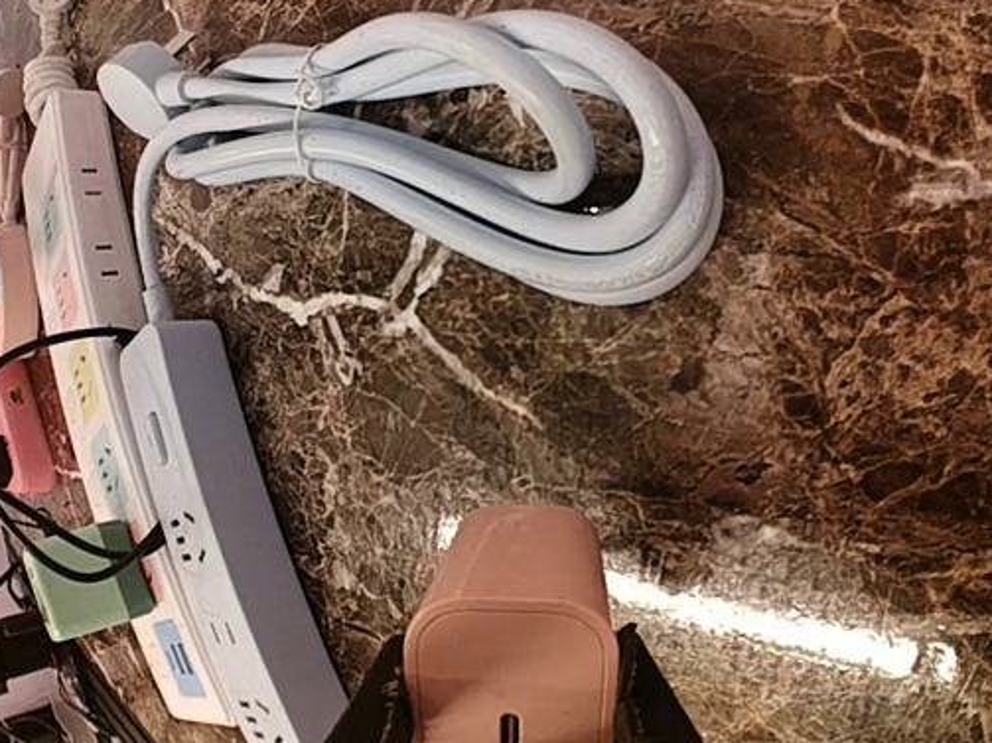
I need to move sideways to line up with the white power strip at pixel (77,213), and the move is 190 millimetres to the left.
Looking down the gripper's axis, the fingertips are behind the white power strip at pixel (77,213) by 185 millimetres.
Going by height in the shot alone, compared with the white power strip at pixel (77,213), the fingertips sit lower.
